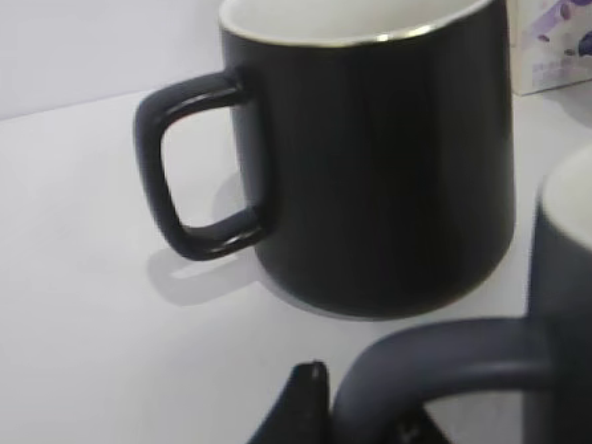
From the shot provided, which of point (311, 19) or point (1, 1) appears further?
point (1, 1)

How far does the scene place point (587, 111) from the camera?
0.940ft

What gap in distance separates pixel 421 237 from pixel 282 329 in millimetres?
52

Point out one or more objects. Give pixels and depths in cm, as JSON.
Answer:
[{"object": "small carton", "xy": [570, 9], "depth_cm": 28.9}]

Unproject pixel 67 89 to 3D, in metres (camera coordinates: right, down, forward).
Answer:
(-0.128, -0.074, 0.377)

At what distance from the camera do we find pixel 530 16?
29.1 centimetres

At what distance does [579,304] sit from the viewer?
3.11 inches

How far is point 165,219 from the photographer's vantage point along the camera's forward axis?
190 mm

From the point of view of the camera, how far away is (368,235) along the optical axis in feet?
0.597

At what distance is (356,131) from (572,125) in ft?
0.506

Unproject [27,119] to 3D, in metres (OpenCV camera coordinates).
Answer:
(-0.147, -0.056, 0.372)

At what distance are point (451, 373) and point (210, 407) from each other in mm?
113

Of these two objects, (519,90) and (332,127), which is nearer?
(332,127)

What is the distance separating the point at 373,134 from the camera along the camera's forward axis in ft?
0.546

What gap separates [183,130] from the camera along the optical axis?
332 millimetres

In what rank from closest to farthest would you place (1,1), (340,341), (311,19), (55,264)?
(340,341) < (311,19) < (55,264) < (1,1)

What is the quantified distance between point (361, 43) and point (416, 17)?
6.6 centimetres

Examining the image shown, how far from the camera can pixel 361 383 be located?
8.9 cm
